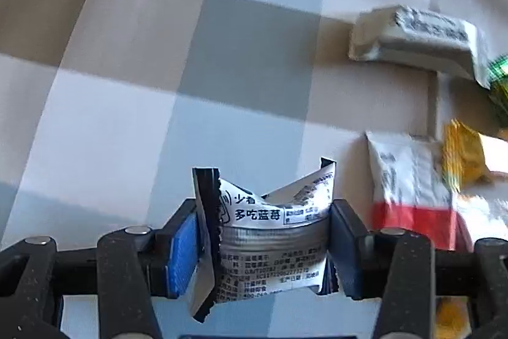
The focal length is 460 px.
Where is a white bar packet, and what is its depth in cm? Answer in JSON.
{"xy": [418, 41], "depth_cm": 22.1}
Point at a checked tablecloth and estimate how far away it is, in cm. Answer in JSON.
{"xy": [94, 48], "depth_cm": 21.9}
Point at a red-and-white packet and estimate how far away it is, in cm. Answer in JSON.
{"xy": [409, 195], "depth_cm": 19.9}
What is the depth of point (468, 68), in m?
0.225
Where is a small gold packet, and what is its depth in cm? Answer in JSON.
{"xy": [480, 158], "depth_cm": 20.5}
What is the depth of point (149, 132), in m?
0.207
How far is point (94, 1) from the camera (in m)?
0.228
